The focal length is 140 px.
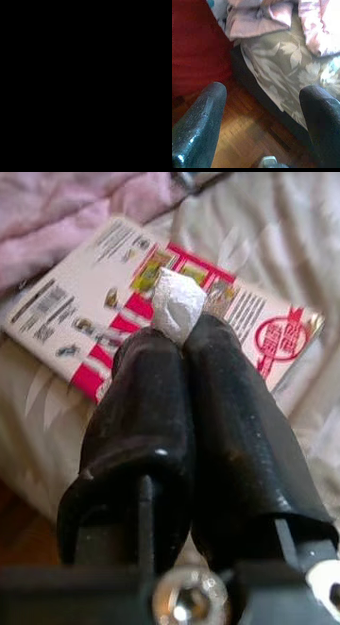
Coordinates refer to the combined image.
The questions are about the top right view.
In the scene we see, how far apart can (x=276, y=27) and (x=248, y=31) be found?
0.261 ft

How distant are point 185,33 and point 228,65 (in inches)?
10.74

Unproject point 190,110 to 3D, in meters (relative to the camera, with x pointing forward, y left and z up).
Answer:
(0.066, 0.031, -0.013)

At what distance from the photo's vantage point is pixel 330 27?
34.6 cm

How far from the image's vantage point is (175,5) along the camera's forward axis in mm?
420

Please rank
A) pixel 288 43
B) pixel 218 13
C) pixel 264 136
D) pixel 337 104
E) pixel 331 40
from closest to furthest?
1. pixel 337 104
2. pixel 331 40
3. pixel 288 43
4. pixel 218 13
5. pixel 264 136

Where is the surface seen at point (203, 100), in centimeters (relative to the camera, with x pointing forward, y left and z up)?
(7.3, 2.8, -0.9)

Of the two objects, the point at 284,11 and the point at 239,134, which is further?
the point at 239,134

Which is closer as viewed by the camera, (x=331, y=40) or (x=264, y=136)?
(x=331, y=40)

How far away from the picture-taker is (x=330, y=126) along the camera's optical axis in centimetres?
6.7

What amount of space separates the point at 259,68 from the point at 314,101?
0.40 metres

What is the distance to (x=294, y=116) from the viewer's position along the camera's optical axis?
1.599 feet

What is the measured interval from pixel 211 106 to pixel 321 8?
39.8cm

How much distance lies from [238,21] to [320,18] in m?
0.21

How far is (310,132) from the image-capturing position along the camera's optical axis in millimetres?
89

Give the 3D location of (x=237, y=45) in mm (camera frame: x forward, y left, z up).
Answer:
(592, 76, 161)

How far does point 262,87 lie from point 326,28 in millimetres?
277

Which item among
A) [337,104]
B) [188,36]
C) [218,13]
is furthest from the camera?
[188,36]

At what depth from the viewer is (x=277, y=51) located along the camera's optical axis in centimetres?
38.6

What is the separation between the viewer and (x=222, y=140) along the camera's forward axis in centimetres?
62.3

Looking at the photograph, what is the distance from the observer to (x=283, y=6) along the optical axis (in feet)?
1.19

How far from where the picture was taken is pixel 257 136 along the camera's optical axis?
63.7 centimetres
